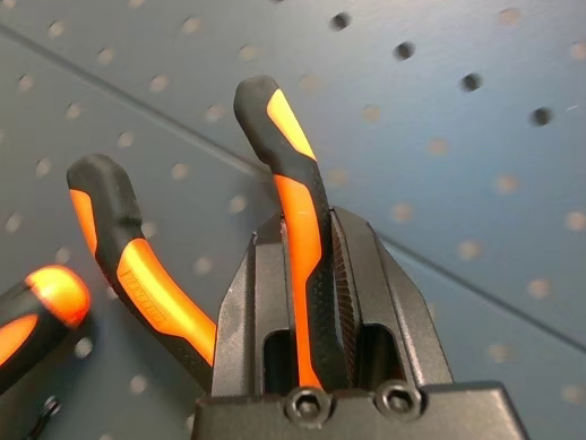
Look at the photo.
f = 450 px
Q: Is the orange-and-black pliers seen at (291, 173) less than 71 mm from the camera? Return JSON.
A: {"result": false}
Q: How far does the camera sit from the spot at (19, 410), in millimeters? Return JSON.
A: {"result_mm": 170}
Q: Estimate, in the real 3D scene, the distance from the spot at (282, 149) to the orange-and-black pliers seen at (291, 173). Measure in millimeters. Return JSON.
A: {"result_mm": 7}
